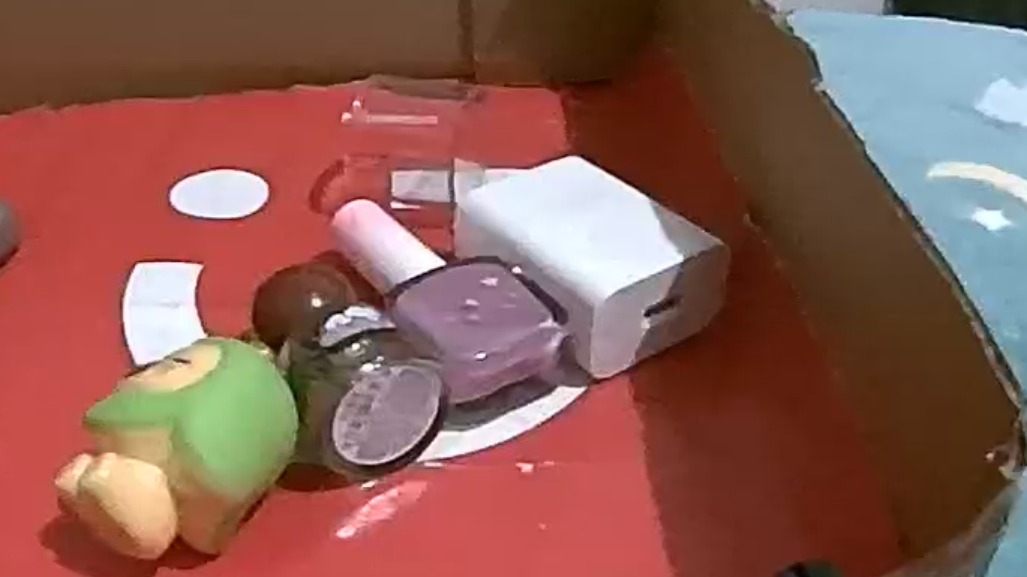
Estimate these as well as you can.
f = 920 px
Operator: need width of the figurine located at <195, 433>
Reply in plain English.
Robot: About 5 cm across.
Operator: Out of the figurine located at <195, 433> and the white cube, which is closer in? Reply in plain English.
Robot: The figurine, it seems.
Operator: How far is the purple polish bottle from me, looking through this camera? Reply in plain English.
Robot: Depth: 20 cm.
